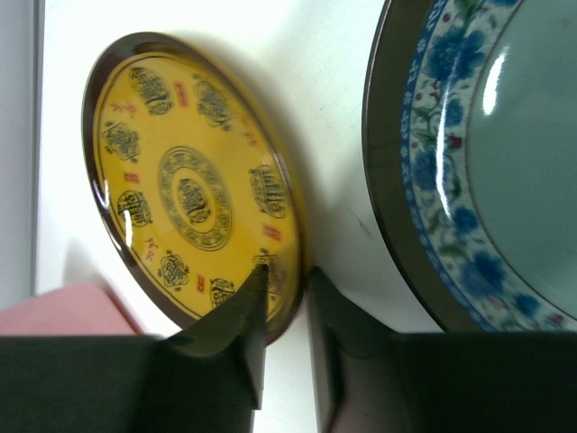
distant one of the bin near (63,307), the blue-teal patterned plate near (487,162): bin
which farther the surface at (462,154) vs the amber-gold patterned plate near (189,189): amber-gold patterned plate near (189,189)
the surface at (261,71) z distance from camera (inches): 5.1
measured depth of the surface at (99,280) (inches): 12.1
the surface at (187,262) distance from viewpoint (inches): 7.0
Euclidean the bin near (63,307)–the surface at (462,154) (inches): 11.4
